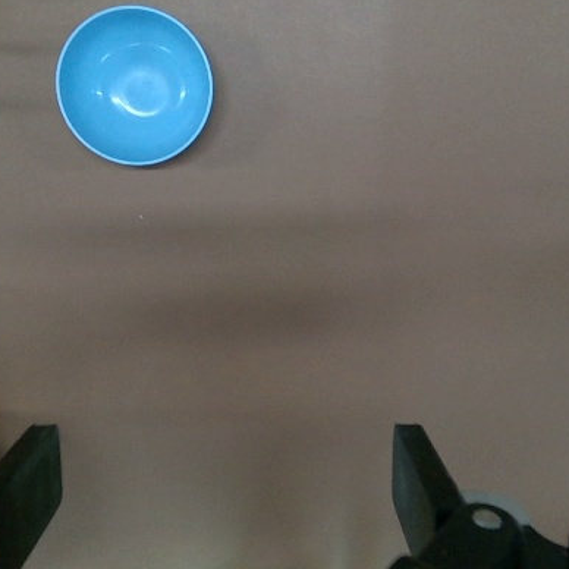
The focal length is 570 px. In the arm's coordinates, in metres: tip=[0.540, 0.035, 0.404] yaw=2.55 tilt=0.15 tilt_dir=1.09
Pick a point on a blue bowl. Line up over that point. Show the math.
Blue bowl: at (134, 71)
Going straight down, the gripper lands at: (246, 189)
Gap right in the picture ≈ -0.100 m
Gap up in the picture ≈ 0.115 m
Picture right, in the arm's axes = (cos(yaw), sin(yaw)) = (cos(2.55), sin(2.55)) = (-0.830, 0.558)
Picture up, in the arm's axes = (-sin(yaw), cos(yaw)) = (-0.558, -0.830)
Move = gap right · picture right + gap up · picture up = -0.100 · (-0.830, 0.558) + 0.115 · (-0.558, -0.830) = (0.019, -0.151) m
Goal = tip + move = (0.540, 0.035) + (0.019, -0.151) = (0.559, -0.116) m
Distance to move = √(0.019² + (-0.151)²) = 0.152 m
Already lined up (within 0.02 m)? 0.152 ≥ 0.02, so no
